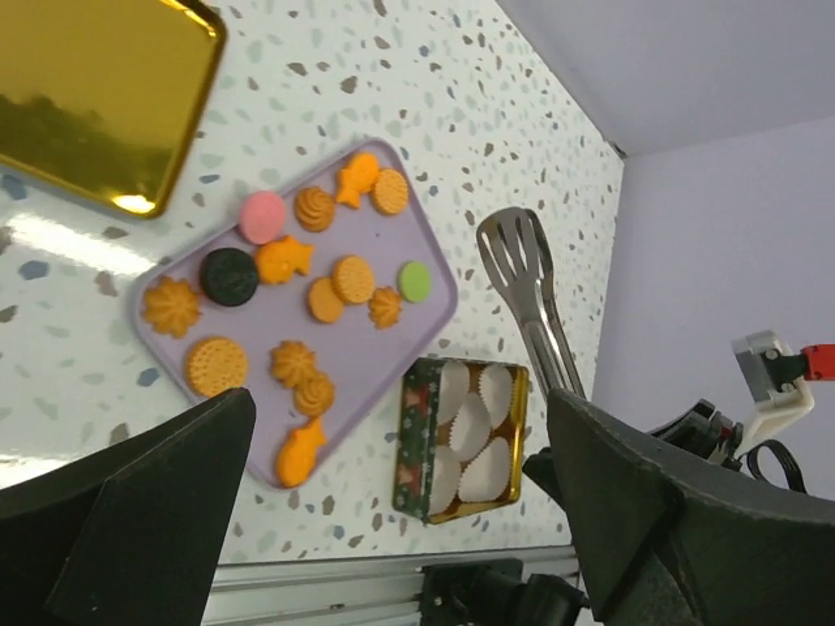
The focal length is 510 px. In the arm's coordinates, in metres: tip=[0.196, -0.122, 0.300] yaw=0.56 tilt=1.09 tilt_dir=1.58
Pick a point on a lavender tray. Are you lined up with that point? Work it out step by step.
Lavender tray: pixel (390, 354)
Spot straight below the gripper: (112, 353)
Offset right in the image ~ 0.260 m
Offset up in the image ~ -0.011 m
Image right, in the arm's axes = (cos(yaw), sin(yaw)) = (cos(0.56), sin(0.56)) = (0.847, 0.531)
Image up, in the arm's axes = (-sin(yaw), cos(yaw)) = (-0.531, 0.847)
Move = offset right * image right + offset up * image up = 0.260 * (0.847, 0.531) + (-0.011) * (-0.531, 0.847) = (0.226, 0.129) m
Goal = tip + move = (0.196, -0.122) + (0.226, 0.129) = (0.422, 0.007) m
Length of the move = sqrt(0.226**2 + 0.129**2) = 0.260 m
Lined up (within 0.02 m)? 0.260 >= 0.02, so no
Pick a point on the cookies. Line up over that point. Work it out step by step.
Cookies: pixel (351, 277)
Spot straight below the gripper: (112, 353)
Offset right in the image ~ 0.195 m
Offset up in the image ~ 0.065 m
Image right, in the arm's axes = (cos(yaw), sin(yaw)) = (cos(0.56), sin(0.56)) = (0.847, 0.531)
Image up, in the arm's axes = (-sin(yaw), cos(yaw)) = (-0.531, 0.847)
Move = offset right * image right + offset up * image up = 0.195 * (0.847, 0.531) + 0.065 * (-0.531, 0.847) = (0.131, 0.159) m
Goal = tip + move = (0.196, -0.122) + (0.131, 0.159) = (0.327, 0.037) m
Length of the move = sqrt(0.131**2 + 0.159**2) = 0.206 m
Lined up to begin with (within 0.02 m)? 0.206 >= 0.02, so no
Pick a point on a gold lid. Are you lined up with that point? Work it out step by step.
Gold lid: pixel (98, 98)
Spot straight below the gripper: (112, 353)
Offset right in the image ~ -0.012 m
Offset up in the image ~ 0.173 m
Image right, in the arm's axes = (cos(yaw), sin(yaw)) = (cos(0.56), sin(0.56)) = (0.847, 0.531)
Image up, in the arm's axes = (-sin(yaw), cos(yaw)) = (-0.531, 0.847)
Move = offset right * image right + offset up * image up = -0.012 * (0.847, 0.531) + 0.173 * (-0.531, 0.847) = (-0.102, 0.140) m
Goal = tip + move = (0.196, -0.122) + (-0.102, 0.140) = (0.094, 0.018) m
Length of the move = sqrt((-0.102)**2 + 0.140**2) = 0.173 m
Lined up (within 0.02 m)? 0.173 >= 0.02, so no
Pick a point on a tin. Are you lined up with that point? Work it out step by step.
Tin: pixel (414, 437)
Spot straight below the gripper: (112, 353)
Offset right in the image ~ 0.274 m
Offset up in the image ~ -0.097 m
Image right, in the arm's axes = (cos(yaw), sin(yaw)) = (cos(0.56), sin(0.56)) = (0.847, 0.531)
Image up, in the arm's axes = (-sin(yaw), cos(yaw)) = (-0.531, 0.847)
Move = offset right * image right + offset up * image up = 0.274 * (0.847, 0.531) + (-0.097) * (-0.531, 0.847) = (0.284, 0.063) m
Goal = tip + move = (0.196, -0.122) + (0.284, 0.063) = (0.480, -0.059) m
Length of the move = sqrt(0.284**2 + 0.063**2) = 0.291 m
Lined up (within 0.02 m)? 0.291 >= 0.02, so no
